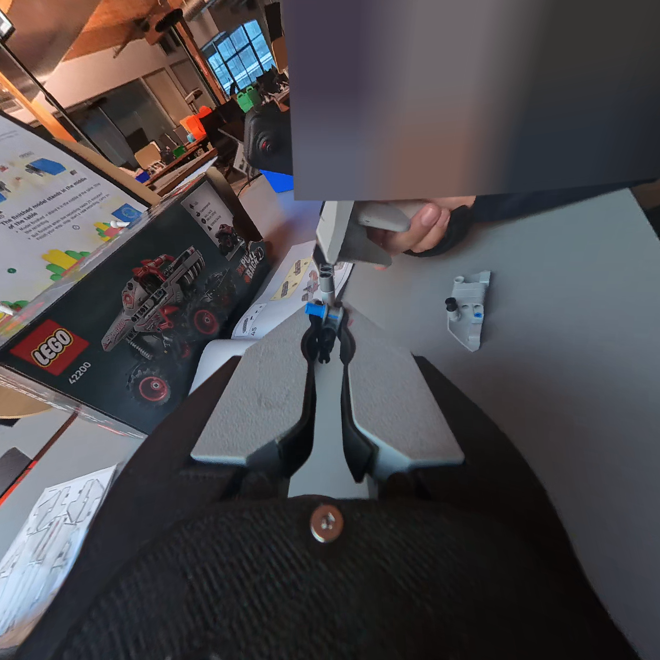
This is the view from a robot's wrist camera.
From the camera, how far is the surface at 514,420, in centimeters? Tell me briefly. Answer: Approximately 15.5 centimeters.
From the camera, how far is the surface at 0,639, in centimeters? Tell me briefly. Answer: Approximately 20.1 centimeters.
From the camera, how far is the surface at 91,474, in centimeters? Tell me briefly. Answer: Approximately 27.9 centimeters.
From the camera, how far is the surface at 79,191, in centimeters? Tell me briefly. Answer: Approximately 36.8 centimeters.
From the camera, how far is the surface at 62,76, in centimeters? Tell me briefly. Answer: Approximately 436.1 centimeters.
